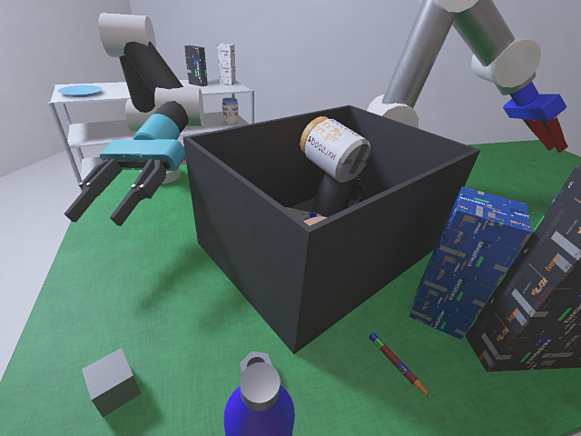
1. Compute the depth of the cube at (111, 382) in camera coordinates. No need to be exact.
about 35 cm
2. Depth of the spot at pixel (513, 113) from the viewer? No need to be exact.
about 81 cm
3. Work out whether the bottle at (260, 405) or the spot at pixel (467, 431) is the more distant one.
the spot at pixel (467, 431)
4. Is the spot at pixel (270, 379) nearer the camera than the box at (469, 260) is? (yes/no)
yes
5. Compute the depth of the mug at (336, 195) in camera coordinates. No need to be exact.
about 59 cm
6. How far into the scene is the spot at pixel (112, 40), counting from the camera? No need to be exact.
about 58 cm
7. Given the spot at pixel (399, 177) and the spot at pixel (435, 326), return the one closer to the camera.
the spot at pixel (435, 326)
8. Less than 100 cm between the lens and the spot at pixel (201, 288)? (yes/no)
yes
